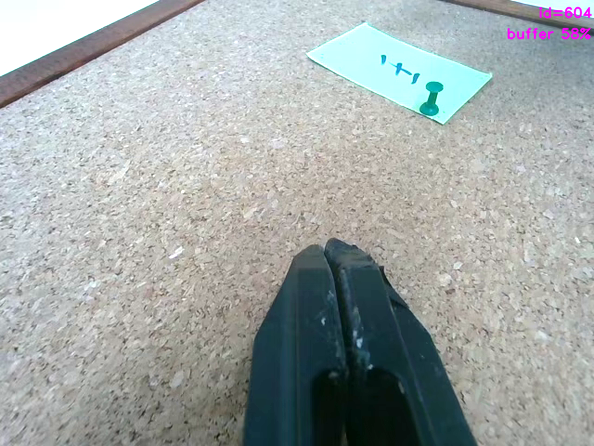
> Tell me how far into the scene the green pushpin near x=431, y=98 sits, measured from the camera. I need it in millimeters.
148
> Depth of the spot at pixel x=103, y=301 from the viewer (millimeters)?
98
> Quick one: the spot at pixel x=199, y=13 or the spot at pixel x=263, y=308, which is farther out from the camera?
spot at pixel x=199, y=13
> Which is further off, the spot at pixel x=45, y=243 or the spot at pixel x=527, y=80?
spot at pixel x=527, y=80
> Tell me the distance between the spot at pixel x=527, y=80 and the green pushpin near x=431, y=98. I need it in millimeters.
62
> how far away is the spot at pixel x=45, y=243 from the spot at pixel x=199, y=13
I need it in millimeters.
161
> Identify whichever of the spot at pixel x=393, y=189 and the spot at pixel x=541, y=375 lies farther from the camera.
spot at pixel x=393, y=189
